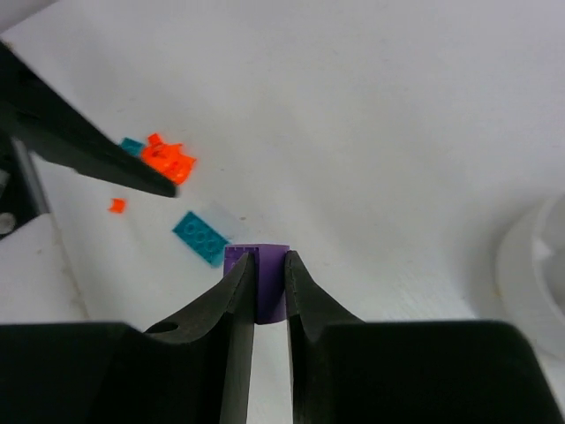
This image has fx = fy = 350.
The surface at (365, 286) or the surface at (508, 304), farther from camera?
surface at (365, 286)

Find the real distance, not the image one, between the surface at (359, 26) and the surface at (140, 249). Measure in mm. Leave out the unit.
401

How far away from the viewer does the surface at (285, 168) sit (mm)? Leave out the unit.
411

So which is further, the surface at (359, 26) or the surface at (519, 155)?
surface at (359, 26)

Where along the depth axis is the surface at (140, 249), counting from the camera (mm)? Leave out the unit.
406

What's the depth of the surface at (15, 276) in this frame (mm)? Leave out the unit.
418

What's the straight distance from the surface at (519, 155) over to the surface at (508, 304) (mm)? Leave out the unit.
171

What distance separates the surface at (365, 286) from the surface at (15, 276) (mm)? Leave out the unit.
414

